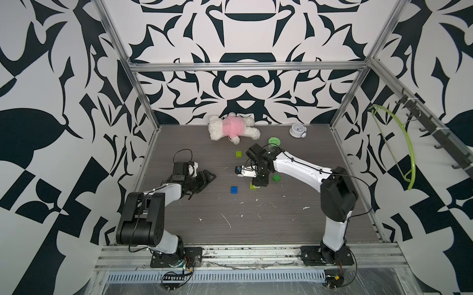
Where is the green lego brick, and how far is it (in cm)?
(276, 178), 96.8 cm
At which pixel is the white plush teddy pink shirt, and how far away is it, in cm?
(233, 127), 109.6 cm
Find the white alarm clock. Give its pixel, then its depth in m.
(296, 130), 1.159 m
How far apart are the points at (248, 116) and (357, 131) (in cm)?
63.2
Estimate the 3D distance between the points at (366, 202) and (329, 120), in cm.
55.3
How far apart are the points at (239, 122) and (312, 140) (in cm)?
48.7
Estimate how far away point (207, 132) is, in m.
1.128
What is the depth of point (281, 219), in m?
0.855
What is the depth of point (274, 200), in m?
0.910
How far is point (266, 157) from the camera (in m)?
0.647
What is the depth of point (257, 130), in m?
1.146
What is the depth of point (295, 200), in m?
0.915
